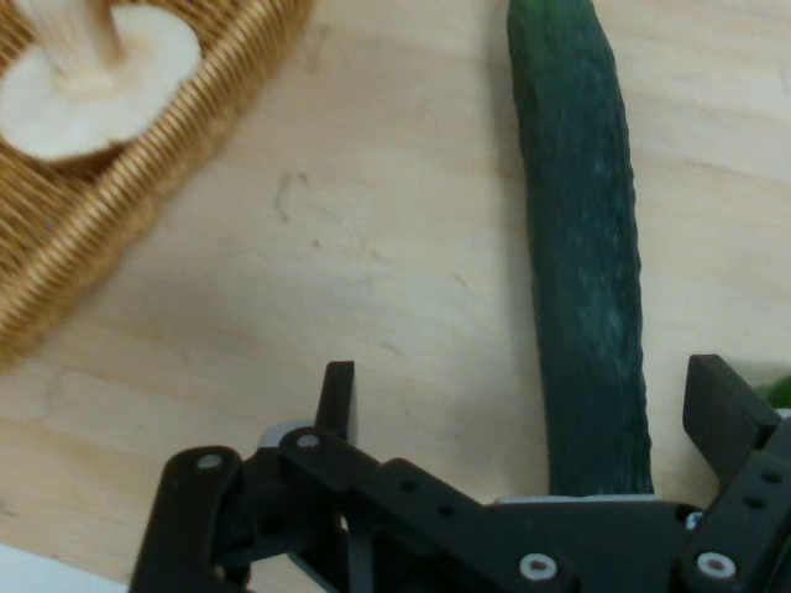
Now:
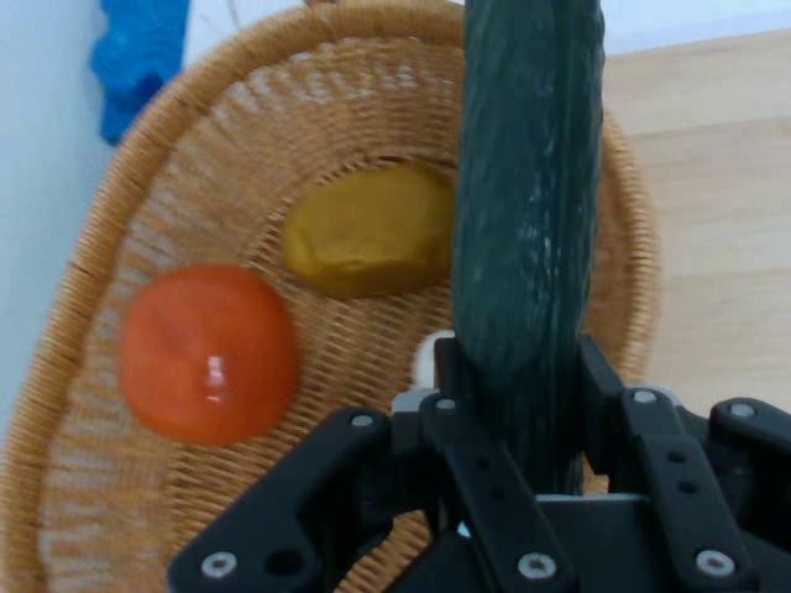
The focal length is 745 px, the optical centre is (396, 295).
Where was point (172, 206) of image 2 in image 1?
out of view
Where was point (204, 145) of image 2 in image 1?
out of view
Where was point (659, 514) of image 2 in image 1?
on the gripper
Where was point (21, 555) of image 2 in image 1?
out of view
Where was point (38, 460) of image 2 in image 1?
out of view
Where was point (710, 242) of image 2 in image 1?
[435, 0]
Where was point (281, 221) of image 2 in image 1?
out of view
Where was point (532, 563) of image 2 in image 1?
on the gripper
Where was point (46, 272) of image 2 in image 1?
out of view
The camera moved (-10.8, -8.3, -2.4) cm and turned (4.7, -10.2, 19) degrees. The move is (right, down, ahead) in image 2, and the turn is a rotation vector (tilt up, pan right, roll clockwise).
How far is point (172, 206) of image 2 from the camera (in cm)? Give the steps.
Match in image 1: out of view, so can't triangulate
Depth by eye ≈ 38.5 cm
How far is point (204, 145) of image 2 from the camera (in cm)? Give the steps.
Match in image 1: out of view, so can't triangulate
Depth by eye ≈ 38.1 cm
